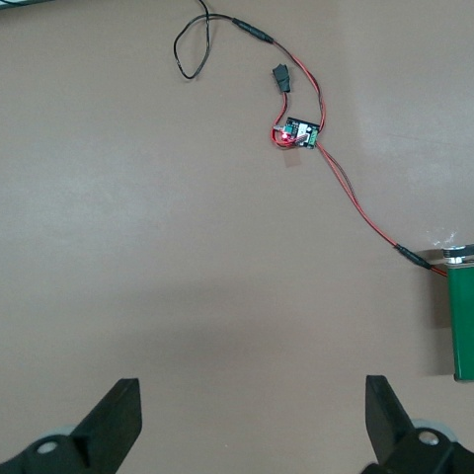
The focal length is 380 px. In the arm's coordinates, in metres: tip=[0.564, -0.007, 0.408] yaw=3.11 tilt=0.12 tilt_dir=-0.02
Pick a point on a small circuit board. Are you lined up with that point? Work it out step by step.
Small circuit board: at (303, 132)
Where the gripper would land: (306, 257)
Offset right in the image ≈ 0.000 m
Offset up in the image ≈ 0.183 m
Image right, in the arm's axes = (cos(yaw), sin(yaw)) = (cos(3.11), sin(3.11)) = (-1.000, 0.032)
Image up, in the arm's axes = (-sin(yaw), cos(yaw)) = (-0.032, -1.000)
Move = offset right * image right + offset up * image up = 0.000 * (-1.000, 0.032) + 0.183 * (-0.032, -1.000) = (-0.006, -0.183) m
Target = tip + move = (0.564, -0.007) + (-0.006, -0.183) = (0.558, -0.190) m
Length of the move = sqrt((-0.006)^2 + (-0.183)^2) = 0.183 m
Lined up (within 0.02 m)? 0.183 >= 0.02, so no
